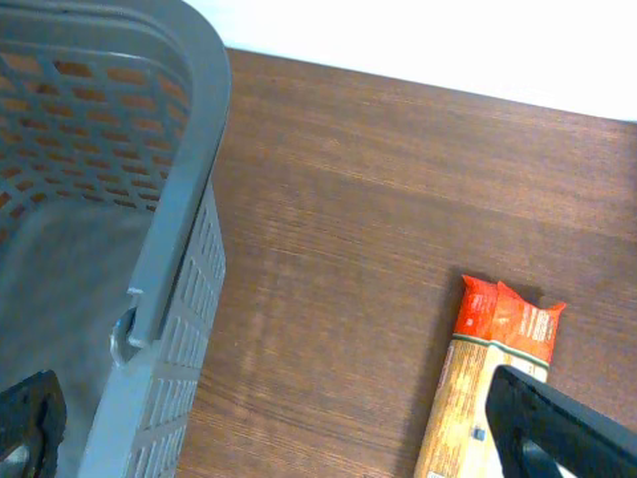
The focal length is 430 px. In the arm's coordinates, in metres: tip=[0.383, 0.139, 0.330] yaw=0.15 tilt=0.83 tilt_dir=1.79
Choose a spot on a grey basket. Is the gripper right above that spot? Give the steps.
Grey basket: at (36, 104)
Where the gripper would land: (303, 405)
Offset right in the image ~ -0.190 m
Offset up in the image ~ 0.203 m
Image right, in the arm's axes = (cos(yaw), sin(yaw)) = (cos(0.15), sin(0.15)) = (0.989, 0.149)
Image up, in the arm's axes = (-sin(yaw), cos(yaw)) = (-0.149, 0.989)
Move = offset right * image right + offset up * image up = -0.190 * (0.989, 0.149) + 0.203 * (-0.149, 0.989) = (-0.218, 0.172) m
Target = tip + move = (0.383, 0.139) + (-0.218, 0.172) = (0.165, 0.311) m
Distance to move = sqrt((-0.218)**2 + 0.172**2) = 0.278 m
Lined up (within 0.02 m)? 0.278 >= 0.02, so no
